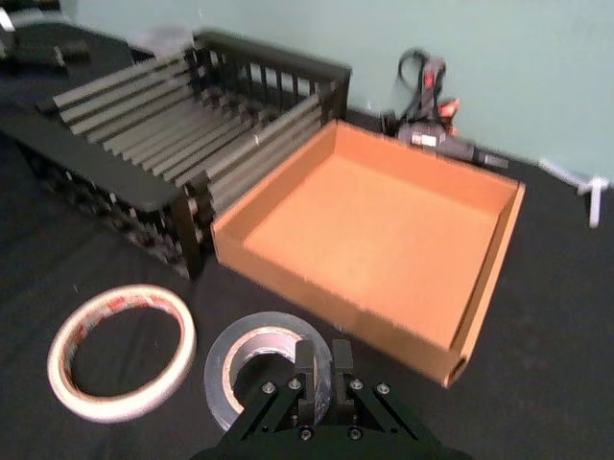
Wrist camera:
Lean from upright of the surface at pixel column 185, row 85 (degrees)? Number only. 2
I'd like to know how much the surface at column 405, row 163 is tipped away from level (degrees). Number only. 87
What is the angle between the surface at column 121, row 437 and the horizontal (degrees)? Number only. 0
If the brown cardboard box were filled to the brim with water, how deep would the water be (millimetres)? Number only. 37
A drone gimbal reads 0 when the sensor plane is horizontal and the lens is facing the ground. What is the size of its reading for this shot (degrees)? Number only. 46
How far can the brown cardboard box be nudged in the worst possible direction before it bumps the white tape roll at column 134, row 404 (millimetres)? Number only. 46
